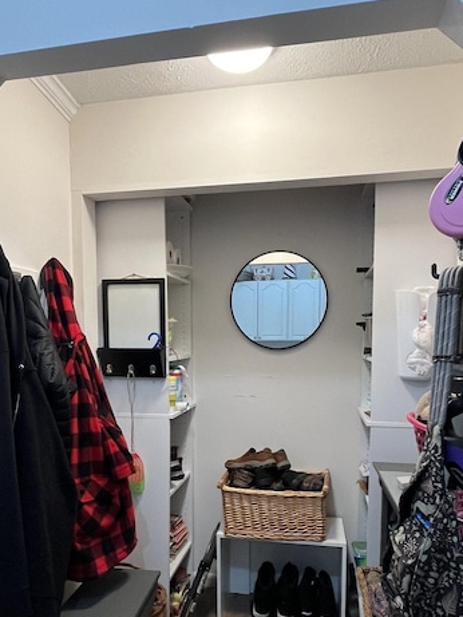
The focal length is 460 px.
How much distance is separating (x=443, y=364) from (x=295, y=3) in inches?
28.7

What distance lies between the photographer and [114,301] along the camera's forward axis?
2189 millimetres

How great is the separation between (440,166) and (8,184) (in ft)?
5.30

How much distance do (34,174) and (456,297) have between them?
1601mm

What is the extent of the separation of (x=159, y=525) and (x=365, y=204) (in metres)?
1.91

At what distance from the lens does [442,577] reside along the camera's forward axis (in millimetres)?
642

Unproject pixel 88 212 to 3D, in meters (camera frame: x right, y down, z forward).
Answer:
(-0.67, -0.42, 2.20)

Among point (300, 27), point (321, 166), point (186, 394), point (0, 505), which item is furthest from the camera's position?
point (186, 394)

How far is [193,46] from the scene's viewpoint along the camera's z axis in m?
1.07

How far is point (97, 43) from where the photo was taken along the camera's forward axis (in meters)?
1.03

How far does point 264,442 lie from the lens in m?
2.47

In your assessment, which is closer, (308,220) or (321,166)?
(321,166)

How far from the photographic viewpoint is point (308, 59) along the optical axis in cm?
186

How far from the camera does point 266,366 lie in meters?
2.50

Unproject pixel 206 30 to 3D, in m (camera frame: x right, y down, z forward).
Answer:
(-0.05, -0.54, 1.00)

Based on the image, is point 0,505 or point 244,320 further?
point 244,320

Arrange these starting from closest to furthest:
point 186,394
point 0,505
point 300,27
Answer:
point 300,27 < point 0,505 < point 186,394

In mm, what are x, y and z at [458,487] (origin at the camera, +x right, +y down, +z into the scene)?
(345, 278, 675)

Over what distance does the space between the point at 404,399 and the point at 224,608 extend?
1.49 meters

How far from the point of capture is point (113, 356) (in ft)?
7.04

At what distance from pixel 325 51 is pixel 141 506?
6.66 feet

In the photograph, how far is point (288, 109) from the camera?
201 centimetres

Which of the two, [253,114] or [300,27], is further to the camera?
[253,114]
